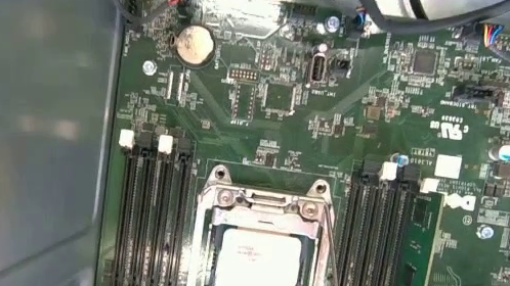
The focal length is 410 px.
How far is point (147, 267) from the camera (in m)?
0.231
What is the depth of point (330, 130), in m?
0.222
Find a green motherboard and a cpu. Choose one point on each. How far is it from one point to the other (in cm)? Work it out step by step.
Green motherboard: at (305, 108), depth ≈ 22.2 cm
Cpu: at (254, 268), depth ≈ 22.2 cm
Gap across the image ≈ 9.2 cm
Depth gap = 22.2 − 22.2 = 0.0 cm
Distance = √(gap across the image² + depth gap²) = √(9.2² + 0.0²) = 9.2 cm
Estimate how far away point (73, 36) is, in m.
0.168
